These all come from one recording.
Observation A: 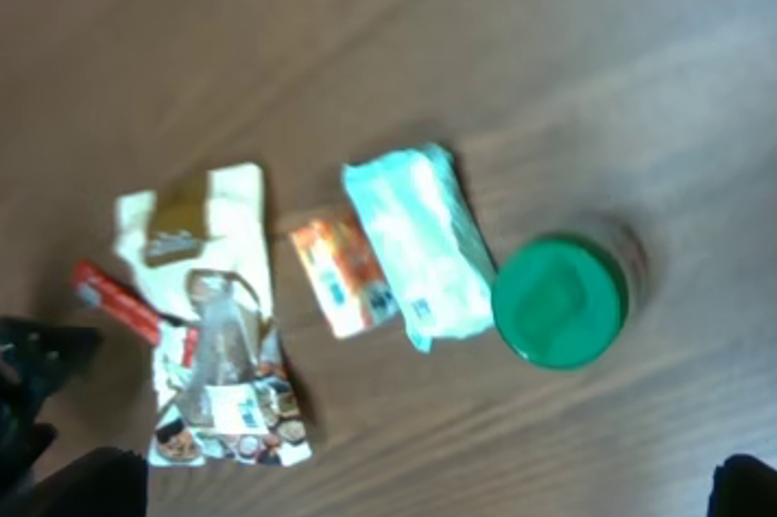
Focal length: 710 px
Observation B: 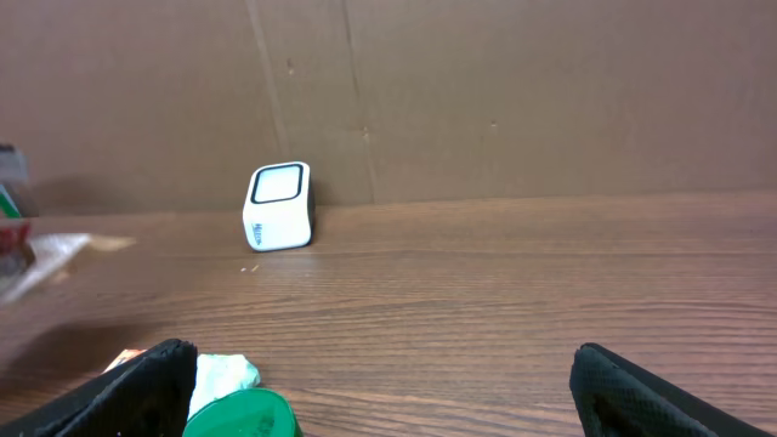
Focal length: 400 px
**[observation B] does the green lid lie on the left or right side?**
left

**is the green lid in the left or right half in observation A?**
right

